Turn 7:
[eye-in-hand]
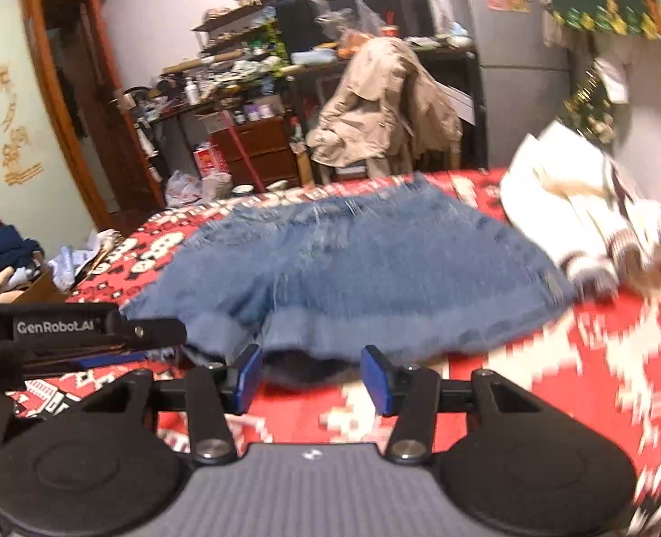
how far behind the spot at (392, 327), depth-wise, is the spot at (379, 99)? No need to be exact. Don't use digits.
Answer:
seventy-seven centimetres
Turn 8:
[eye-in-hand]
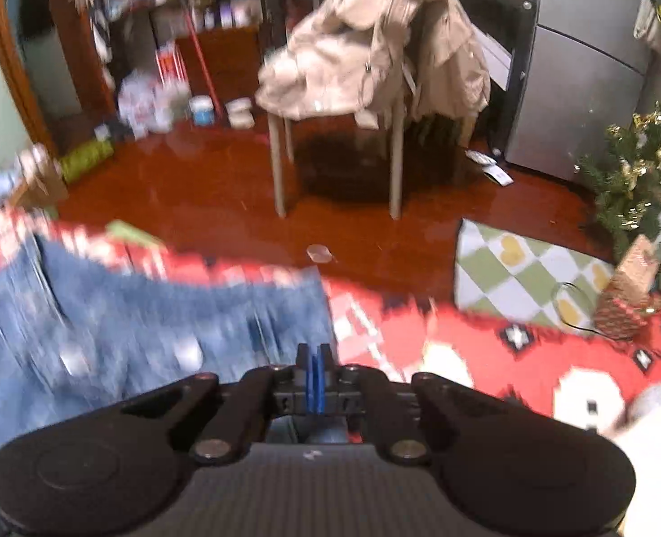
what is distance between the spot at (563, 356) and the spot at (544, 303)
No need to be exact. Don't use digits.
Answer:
seventy-two centimetres
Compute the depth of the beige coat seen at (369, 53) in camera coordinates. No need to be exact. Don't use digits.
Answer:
sixty-one centimetres
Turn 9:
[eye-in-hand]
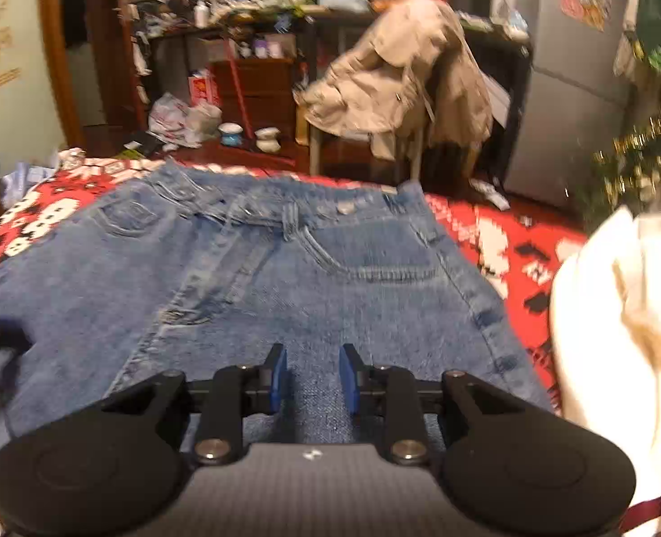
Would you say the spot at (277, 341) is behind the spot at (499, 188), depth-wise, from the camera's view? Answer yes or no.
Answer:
no
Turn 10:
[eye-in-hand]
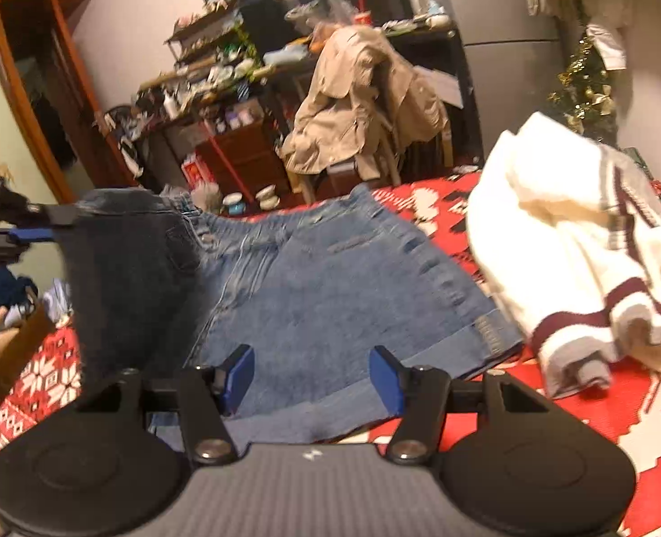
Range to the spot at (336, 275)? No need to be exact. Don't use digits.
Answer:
thirty-three centimetres
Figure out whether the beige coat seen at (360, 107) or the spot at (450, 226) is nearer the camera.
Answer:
the spot at (450, 226)
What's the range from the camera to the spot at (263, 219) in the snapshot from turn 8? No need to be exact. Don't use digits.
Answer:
one hundred three centimetres
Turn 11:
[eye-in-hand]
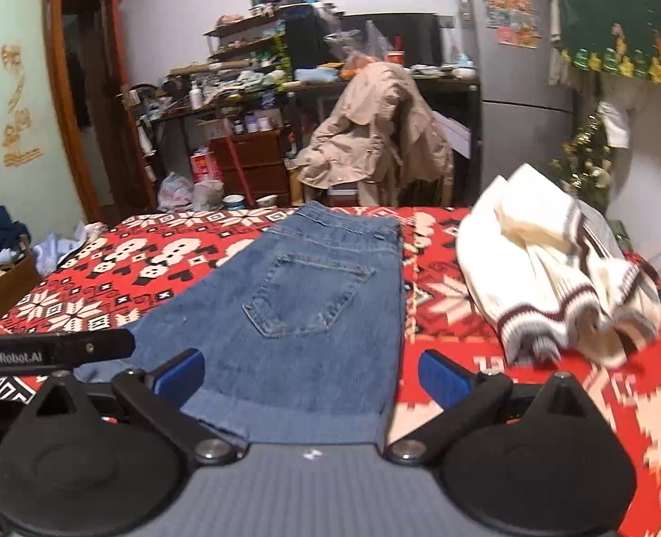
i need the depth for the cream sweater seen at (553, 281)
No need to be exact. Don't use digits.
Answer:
twenty-seven centimetres
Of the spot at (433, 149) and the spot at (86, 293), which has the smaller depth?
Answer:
the spot at (86, 293)
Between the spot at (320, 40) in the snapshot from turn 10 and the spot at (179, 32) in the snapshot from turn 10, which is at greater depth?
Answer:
the spot at (179, 32) in the snapshot from turn 10
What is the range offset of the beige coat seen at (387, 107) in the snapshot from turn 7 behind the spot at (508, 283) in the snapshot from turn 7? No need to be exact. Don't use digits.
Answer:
seventy-six centimetres
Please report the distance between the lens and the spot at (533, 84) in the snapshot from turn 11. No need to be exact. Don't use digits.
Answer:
one hundred nineteen centimetres
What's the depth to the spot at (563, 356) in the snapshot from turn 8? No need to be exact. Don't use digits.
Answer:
eighteen centimetres
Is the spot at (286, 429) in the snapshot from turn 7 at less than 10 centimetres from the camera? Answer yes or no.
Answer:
no
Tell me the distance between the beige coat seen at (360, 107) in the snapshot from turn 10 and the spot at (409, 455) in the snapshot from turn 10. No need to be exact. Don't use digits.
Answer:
one hundred five centimetres
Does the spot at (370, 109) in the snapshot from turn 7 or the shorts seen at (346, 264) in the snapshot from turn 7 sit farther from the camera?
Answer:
the spot at (370, 109) in the snapshot from turn 7
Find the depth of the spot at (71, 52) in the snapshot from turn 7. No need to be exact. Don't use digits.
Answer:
one hundred eighty-one centimetres
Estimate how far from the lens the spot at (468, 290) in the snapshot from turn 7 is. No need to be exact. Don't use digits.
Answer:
thirty centimetres
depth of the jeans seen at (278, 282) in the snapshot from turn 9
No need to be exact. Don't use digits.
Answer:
twenty-four centimetres
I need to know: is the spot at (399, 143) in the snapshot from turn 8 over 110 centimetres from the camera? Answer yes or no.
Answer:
no
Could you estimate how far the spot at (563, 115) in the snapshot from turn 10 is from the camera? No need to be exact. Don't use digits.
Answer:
one hundred six centimetres
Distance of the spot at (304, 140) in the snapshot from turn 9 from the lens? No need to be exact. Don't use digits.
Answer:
one hundred seventy centimetres
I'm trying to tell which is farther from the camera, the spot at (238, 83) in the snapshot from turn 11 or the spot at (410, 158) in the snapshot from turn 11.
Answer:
the spot at (238, 83) in the snapshot from turn 11
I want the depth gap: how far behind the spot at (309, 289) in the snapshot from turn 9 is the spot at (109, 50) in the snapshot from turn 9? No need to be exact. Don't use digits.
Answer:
one hundred fifty-six centimetres
